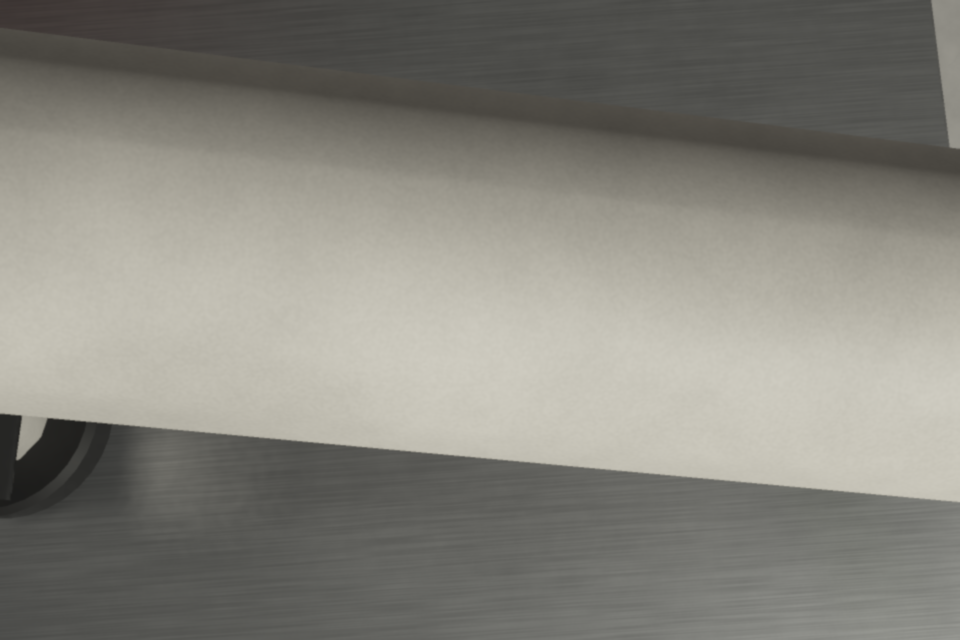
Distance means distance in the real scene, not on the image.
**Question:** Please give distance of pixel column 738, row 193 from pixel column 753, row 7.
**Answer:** That's roughly 22.5 inches.

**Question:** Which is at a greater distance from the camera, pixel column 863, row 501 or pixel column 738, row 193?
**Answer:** Pixel column 863, row 501 is the more distant one.

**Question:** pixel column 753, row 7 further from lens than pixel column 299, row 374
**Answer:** yes

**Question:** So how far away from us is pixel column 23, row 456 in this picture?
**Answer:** About 27.8 inches from the camera.

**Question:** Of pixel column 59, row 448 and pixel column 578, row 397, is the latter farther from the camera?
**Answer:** no

